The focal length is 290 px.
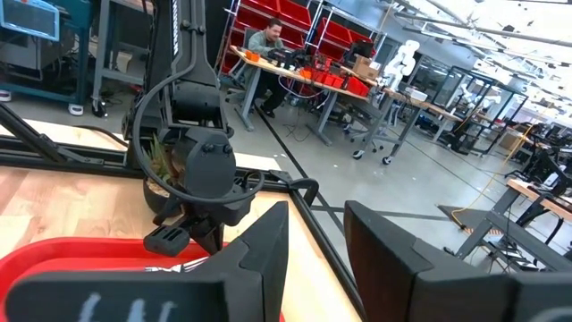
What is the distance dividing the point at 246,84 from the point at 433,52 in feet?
12.98

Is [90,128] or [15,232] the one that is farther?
[90,128]

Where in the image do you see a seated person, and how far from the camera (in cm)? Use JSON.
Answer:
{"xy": [266, 40], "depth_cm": 352.6}

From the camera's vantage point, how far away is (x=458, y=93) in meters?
5.21

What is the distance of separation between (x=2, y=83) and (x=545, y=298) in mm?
2912

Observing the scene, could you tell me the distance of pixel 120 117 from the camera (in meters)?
2.48

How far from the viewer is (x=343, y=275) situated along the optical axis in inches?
21.40

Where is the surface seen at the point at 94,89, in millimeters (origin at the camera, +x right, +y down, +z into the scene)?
(-1599, -604, 2372)

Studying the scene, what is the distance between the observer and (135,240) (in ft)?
1.43

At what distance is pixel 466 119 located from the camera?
525.4 centimetres

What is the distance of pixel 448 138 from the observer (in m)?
5.86

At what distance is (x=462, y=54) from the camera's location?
17.668 feet

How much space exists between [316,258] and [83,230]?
1.333 ft

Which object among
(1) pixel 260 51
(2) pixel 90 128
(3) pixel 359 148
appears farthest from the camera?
(3) pixel 359 148

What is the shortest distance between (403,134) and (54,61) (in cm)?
415.1

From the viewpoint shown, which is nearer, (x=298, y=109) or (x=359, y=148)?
(x=359, y=148)

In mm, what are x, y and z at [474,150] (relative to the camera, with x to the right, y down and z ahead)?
(3749, -244, 5762)

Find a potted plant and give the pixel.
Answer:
[162,163]

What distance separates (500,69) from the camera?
17.170ft
